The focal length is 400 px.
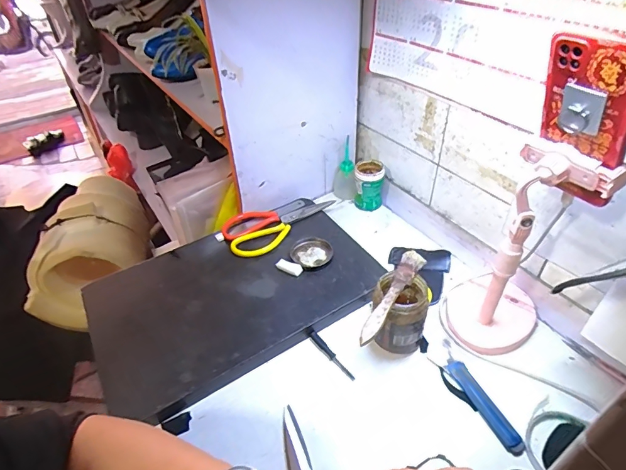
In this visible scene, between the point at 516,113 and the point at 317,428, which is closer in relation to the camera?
the point at 317,428

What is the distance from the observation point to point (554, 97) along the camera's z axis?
0.360 metres

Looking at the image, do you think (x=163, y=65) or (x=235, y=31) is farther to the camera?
(x=163, y=65)

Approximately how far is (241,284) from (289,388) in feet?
0.568

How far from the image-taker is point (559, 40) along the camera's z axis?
324 mm

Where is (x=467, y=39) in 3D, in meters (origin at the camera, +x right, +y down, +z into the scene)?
(0.202, -0.256, 0.526)

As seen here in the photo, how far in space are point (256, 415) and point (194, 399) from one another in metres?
0.078

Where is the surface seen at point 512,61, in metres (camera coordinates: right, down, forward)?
(0.268, -0.232, 0.539)

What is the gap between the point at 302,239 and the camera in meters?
0.672

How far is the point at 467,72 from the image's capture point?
1.803 feet

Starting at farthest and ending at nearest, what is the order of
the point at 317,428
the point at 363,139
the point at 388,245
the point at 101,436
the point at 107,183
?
1. the point at 107,183
2. the point at 363,139
3. the point at 388,245
4. the point at 317,428
5. the point at 101,436

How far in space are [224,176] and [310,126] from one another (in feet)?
0.589

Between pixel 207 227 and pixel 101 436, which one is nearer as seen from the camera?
pixel 101 436

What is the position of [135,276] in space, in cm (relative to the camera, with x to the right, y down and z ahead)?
(-28.8, 6.7, 65.3)

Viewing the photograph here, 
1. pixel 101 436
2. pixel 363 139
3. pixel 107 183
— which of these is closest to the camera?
pixel 101 436

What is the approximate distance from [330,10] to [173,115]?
75.3 centimetres

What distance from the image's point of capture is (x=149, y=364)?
0.514m

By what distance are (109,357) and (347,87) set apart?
0.566 metres

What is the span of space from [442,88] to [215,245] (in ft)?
1.445

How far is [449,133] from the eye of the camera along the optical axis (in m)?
0.595

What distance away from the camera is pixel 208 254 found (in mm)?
680

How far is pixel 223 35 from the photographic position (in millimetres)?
538

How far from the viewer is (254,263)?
0.640 m
